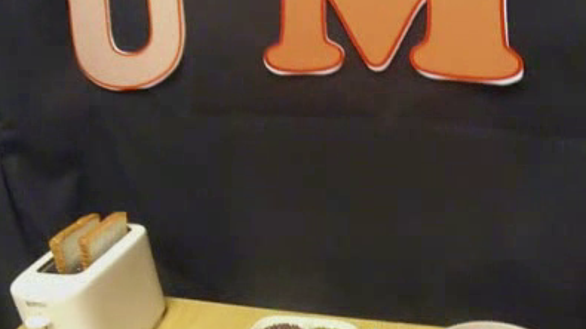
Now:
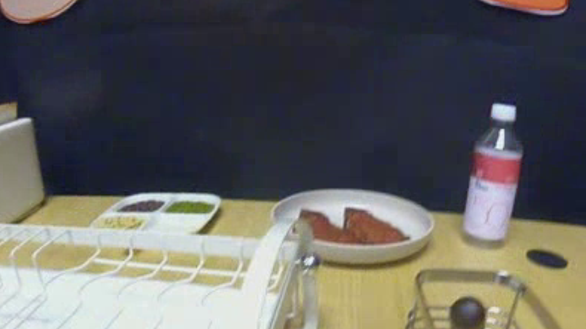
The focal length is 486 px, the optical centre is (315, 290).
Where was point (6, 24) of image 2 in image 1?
[92, 89]
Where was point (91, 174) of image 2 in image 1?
[209, 272]
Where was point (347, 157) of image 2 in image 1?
[486, 275]
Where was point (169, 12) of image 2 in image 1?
[284, 96]
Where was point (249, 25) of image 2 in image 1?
[379, 120]
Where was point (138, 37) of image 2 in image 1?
[251, 124]
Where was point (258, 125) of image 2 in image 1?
[393, 233]
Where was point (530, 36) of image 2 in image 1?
out of view
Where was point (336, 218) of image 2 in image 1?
out of view
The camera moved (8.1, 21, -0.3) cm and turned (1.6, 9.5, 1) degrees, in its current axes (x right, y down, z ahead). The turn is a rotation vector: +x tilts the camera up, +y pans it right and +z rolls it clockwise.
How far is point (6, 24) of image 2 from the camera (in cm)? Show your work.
In image 1: (92, 89)
Lens distortion: too large to triangulate
Depth ≈ 61.7 cm
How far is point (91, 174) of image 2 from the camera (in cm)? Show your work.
In image 1: (209, 272)
Lens distortion: too large to triangulate
Depth ≈ 76.4 cm
